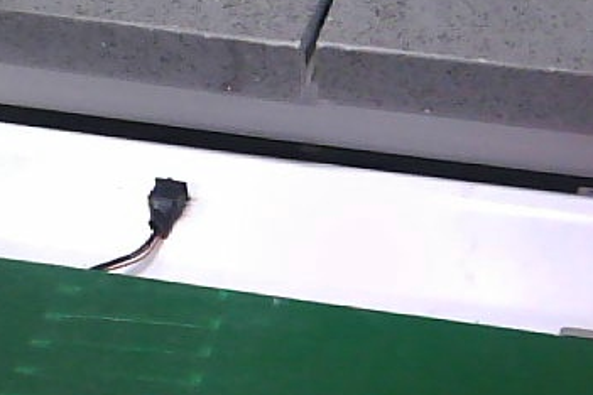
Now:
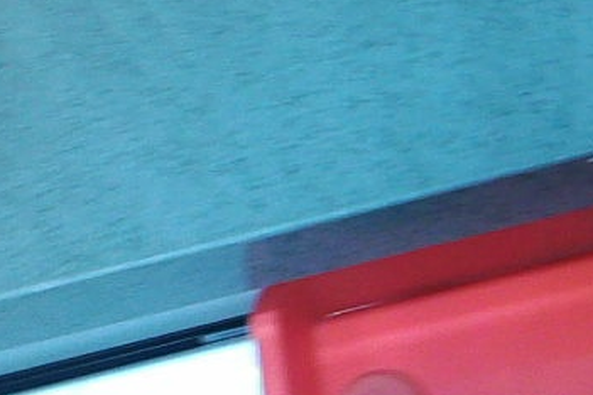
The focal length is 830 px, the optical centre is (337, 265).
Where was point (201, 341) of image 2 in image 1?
[579, 191]
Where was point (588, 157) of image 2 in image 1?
out of view
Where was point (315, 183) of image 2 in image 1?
out of view
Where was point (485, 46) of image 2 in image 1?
out of view
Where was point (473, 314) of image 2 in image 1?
out of view
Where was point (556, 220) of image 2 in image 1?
out of view
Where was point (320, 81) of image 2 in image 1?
out of view
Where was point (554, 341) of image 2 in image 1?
out of view
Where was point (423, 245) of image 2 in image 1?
out of view
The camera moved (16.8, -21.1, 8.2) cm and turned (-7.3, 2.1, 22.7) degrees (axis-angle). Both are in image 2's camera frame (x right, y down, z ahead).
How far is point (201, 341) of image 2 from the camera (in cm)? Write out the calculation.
Match in image 1: (579, 191)
Lens distortion: small
With the camera's turn undone = (579, 191) rotated by (7.3, -2.1, -22.7) degrees = (484, 2)
Shift in y = 2 - 341 = -339 px
Pixels from centre = 2 - 265 = -263 px
Depth = (focal length × move down - pixels from centre × move ahead) / shift = (830 × (-21.1) - (-263) × 8.2) / (-339) = (-17513 - (-2156.6)) / (-339) = -15356.4 / (-339) = 45.3 cm
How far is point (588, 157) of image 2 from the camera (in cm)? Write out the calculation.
Match in image 1: out of view, so can't triangulate
Estimated depth ≈ 34.3 cm
